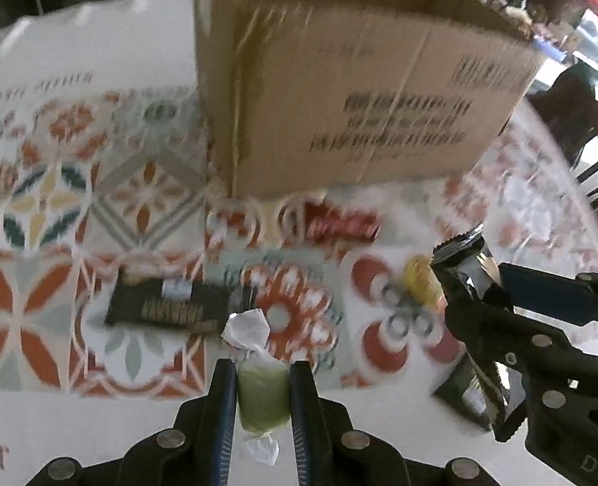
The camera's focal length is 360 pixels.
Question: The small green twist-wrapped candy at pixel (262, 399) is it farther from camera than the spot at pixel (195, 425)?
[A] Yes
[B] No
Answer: A

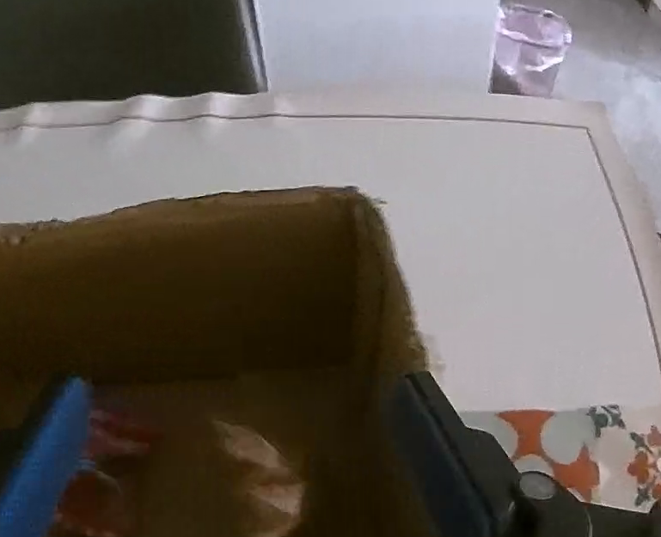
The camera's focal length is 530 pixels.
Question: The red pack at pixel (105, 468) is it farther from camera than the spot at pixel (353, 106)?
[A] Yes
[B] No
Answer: B

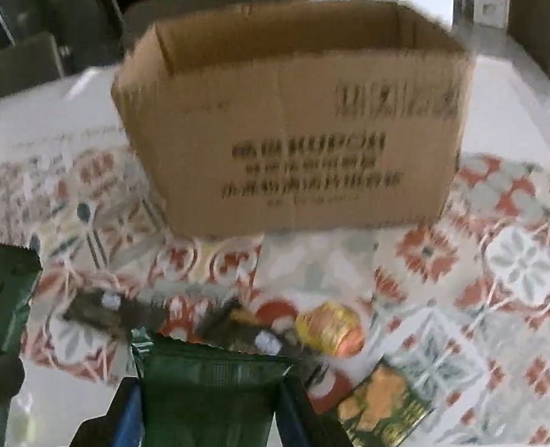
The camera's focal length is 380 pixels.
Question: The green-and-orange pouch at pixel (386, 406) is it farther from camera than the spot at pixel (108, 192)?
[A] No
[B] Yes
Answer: A

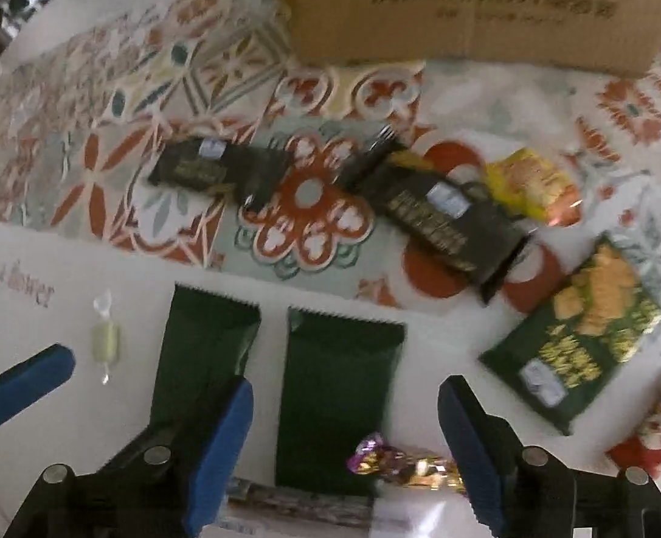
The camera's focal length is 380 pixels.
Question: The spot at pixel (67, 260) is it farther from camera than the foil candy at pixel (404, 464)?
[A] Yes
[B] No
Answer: A

